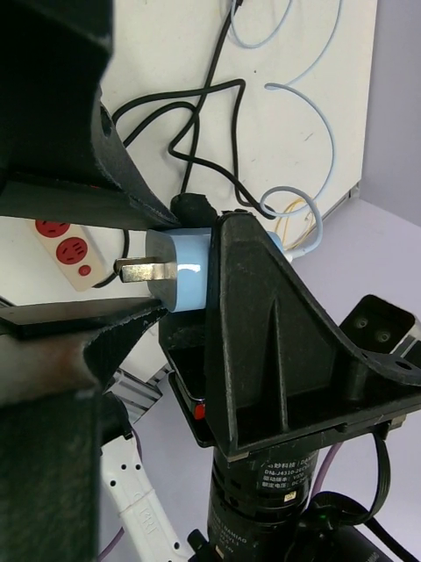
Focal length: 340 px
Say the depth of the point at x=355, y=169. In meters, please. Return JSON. {"answer_m": 0.789}
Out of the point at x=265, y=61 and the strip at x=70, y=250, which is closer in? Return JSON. {"answer": "strip at x=70, y=250"}
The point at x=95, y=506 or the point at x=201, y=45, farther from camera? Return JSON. {"answer": "point at x=201, y=45"}
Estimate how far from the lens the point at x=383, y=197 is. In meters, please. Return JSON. {"answer_m": 0.829}
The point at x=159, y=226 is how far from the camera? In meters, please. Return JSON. {"answer_m": 0.128}
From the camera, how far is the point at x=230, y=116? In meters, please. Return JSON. {"answer_m": 0.475}
